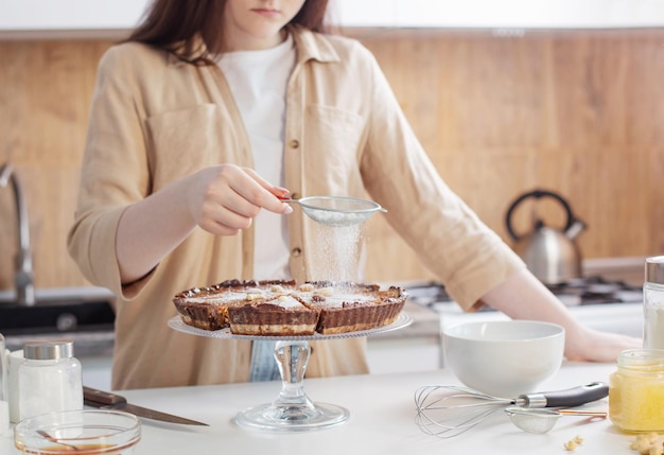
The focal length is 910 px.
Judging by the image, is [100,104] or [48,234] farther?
[48,234]

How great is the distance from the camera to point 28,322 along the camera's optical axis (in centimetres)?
261

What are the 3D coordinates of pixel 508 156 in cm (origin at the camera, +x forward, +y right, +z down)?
(310, 60, -24)

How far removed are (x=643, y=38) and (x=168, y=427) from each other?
8.37 ft

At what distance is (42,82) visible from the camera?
9.00ft

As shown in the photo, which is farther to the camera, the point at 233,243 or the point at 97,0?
the point at 97,0

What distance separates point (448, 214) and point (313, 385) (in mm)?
423

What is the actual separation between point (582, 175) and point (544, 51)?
448 mm

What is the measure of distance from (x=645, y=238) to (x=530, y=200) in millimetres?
473

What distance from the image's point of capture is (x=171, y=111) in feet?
5.31

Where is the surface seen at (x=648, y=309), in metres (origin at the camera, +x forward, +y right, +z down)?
(1.27, 0.44, 0.11)

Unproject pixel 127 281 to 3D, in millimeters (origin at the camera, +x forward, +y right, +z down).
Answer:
(1407, -314, 83)

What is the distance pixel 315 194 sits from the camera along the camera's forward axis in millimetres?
1658

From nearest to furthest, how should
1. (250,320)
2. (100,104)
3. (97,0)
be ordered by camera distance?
(250,320), (100,104), (97,0)

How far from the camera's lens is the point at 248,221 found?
1183 millimetres

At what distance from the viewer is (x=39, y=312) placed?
2.61 metres

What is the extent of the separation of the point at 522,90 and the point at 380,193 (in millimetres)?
1516

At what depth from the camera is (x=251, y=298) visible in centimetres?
125

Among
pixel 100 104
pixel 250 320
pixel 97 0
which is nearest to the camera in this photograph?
pixel 250 320

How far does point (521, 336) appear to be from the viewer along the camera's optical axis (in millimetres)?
1379

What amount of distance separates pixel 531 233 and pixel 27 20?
159 centimetres

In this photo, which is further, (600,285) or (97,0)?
(600,285)

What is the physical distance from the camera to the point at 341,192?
169cm
